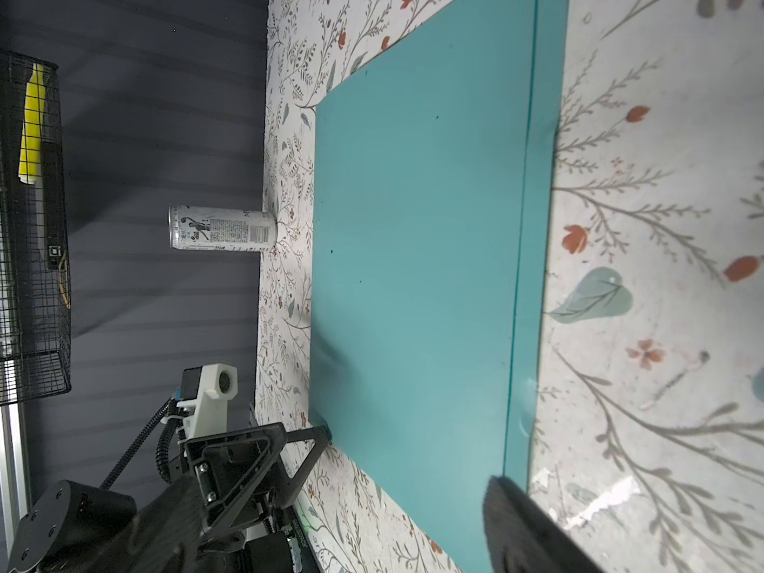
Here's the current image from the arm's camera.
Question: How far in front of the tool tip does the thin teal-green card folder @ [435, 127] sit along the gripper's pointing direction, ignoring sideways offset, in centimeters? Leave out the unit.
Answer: 18.7

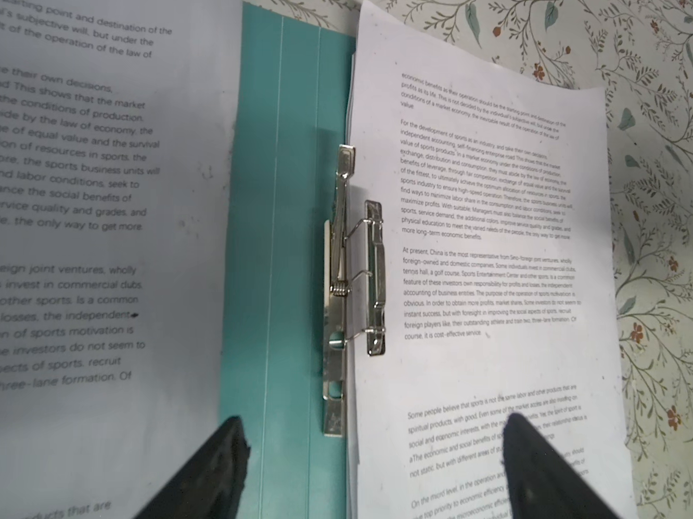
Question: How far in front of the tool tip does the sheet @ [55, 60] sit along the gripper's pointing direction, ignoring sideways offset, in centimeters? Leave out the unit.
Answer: 9.9

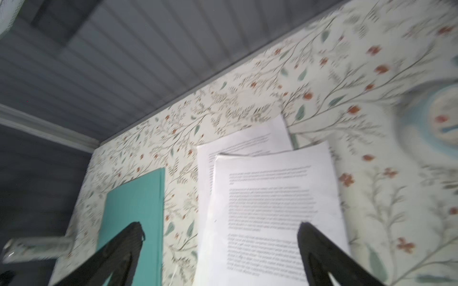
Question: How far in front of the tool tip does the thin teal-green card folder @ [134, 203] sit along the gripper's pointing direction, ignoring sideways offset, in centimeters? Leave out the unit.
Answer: 26.9

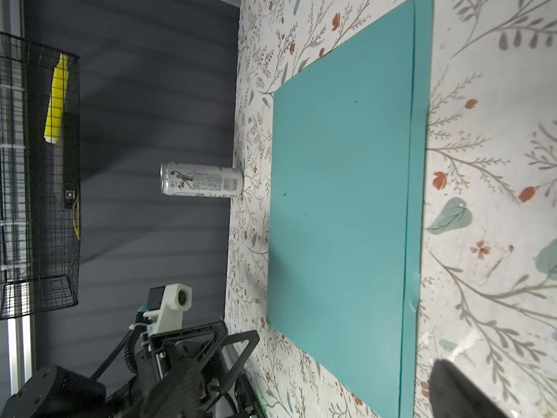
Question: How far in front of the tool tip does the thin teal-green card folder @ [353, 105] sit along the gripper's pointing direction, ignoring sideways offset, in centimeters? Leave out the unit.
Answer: 22.2

